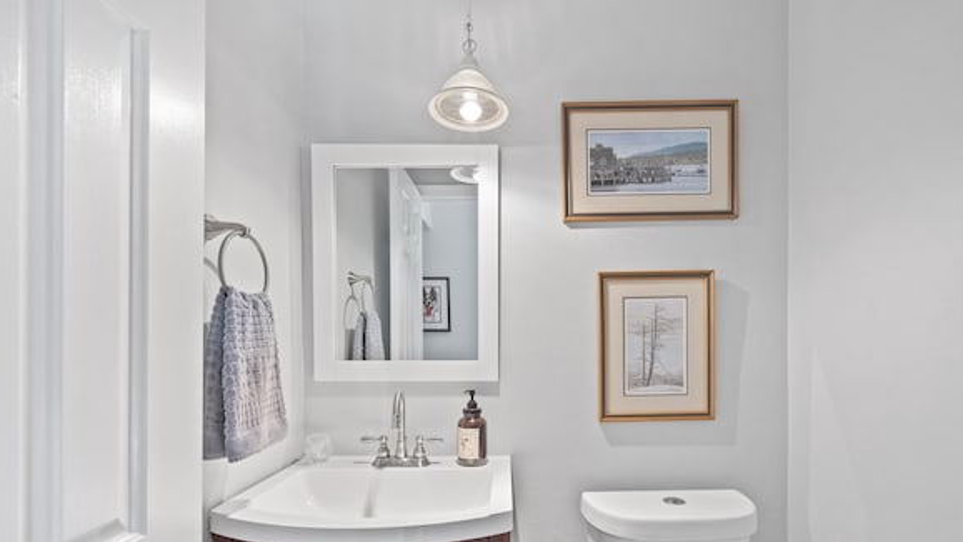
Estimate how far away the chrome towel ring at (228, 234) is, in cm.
114.9
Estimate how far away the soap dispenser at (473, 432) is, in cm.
150.2
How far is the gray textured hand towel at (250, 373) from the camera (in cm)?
112.2
